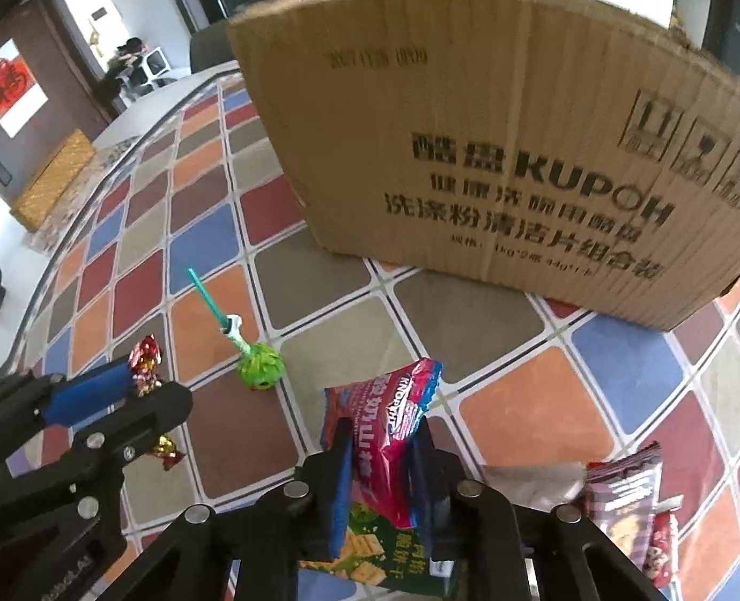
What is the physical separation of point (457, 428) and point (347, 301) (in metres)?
0.094

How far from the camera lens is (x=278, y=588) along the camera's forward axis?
0.137 ft

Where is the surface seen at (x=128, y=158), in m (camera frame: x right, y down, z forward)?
(-0.408, -0.254, 0.415)

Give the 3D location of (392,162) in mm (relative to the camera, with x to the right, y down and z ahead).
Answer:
(8, -55, 123)

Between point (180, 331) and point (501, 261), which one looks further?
point (180, 331)

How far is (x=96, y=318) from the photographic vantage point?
0.239 metres

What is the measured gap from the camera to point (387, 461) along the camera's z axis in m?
0.092

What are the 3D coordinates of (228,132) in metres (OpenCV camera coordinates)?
(-0.173, -0.210, 0.342)

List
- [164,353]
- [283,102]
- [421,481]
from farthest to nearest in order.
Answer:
[164,353]
[283,102]
[421,481]

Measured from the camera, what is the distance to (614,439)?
0.125m

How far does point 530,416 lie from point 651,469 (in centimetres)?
6.9

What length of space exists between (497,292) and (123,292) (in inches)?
12.05

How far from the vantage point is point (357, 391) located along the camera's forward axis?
11.8 cm

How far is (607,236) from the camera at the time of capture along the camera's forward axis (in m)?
0.108

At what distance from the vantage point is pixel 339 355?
0.577ft

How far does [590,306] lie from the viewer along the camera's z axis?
155 mm

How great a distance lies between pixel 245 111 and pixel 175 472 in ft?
1.363

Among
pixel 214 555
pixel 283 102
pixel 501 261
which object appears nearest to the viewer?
pixel 214 555

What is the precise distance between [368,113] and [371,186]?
39 mm

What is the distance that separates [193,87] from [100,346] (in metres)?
0.620

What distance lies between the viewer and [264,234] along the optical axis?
0.232m

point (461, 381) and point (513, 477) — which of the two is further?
point (461, 381)

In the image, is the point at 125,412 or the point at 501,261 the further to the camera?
the point at 501,261
